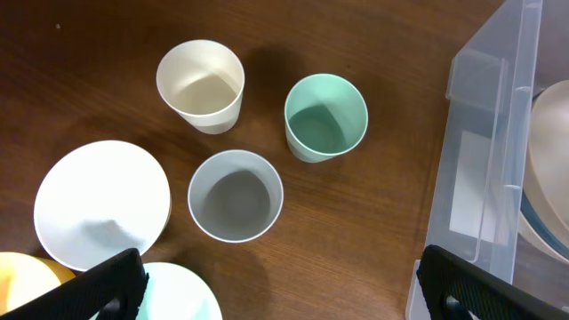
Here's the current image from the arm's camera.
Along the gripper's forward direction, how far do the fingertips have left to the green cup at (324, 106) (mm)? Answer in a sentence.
Along where the gripper points, the separation between its tips and the green cup at (324, 106) is 244 mm.
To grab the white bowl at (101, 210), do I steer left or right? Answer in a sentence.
To grasp the white bowl at (101, 210), the jaws have to slide left.
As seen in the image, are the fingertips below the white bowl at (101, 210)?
Yes.
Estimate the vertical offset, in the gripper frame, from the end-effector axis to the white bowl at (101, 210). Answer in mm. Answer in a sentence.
The gripper's vertical error to the white bowl at (101, 210), expressed in its own frame, is 109 mm down.
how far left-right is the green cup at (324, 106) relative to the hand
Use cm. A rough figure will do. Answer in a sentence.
To line the gripper up with the green cup at (324, 106), it needs to move 4 cm right.
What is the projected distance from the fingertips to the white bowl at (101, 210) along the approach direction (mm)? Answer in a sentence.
The along-axis distance from the fingertips to the white bowl at (101, 210) works out to 180 mm.
